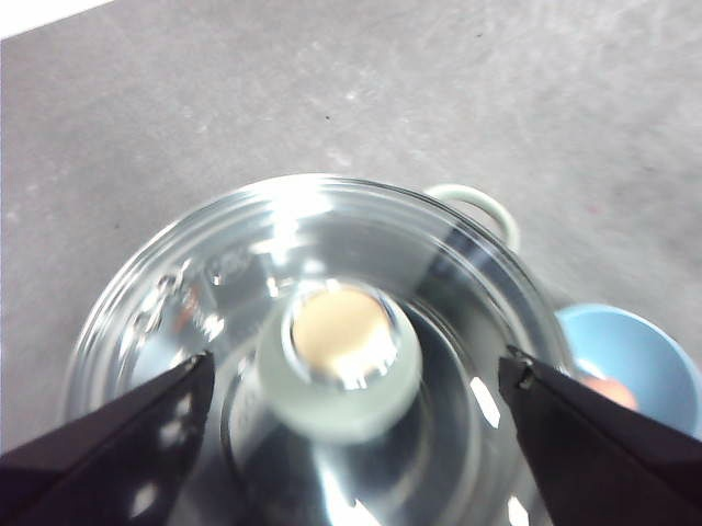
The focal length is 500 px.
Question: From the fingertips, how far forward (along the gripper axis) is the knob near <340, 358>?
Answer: 4.9 cm

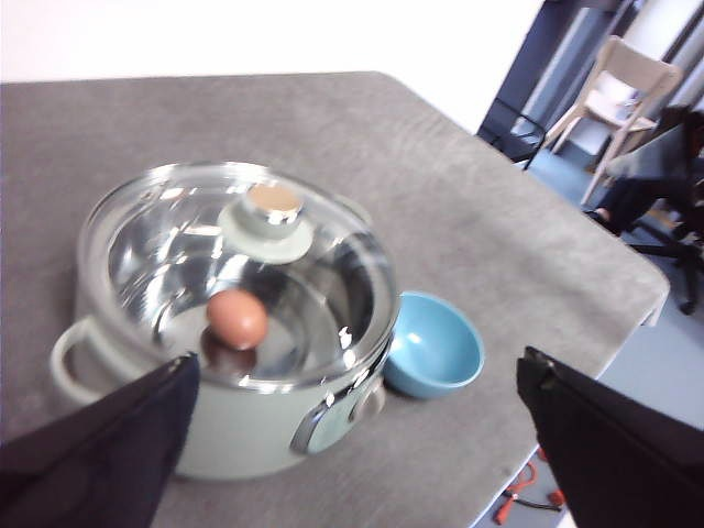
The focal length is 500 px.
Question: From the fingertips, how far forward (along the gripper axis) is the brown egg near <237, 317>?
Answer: 25.5 cm

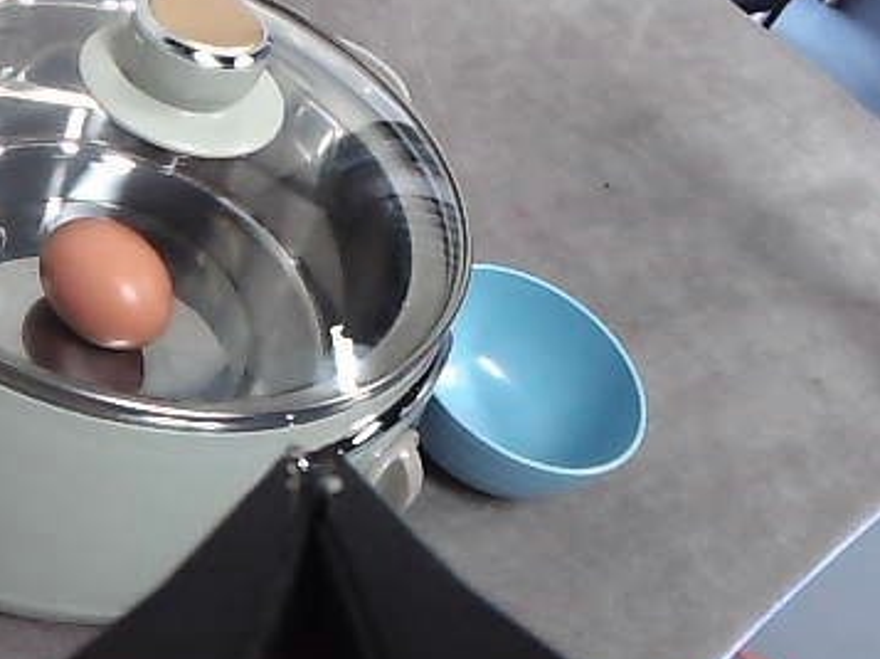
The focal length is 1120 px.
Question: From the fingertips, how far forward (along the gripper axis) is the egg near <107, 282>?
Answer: 27.2 cm

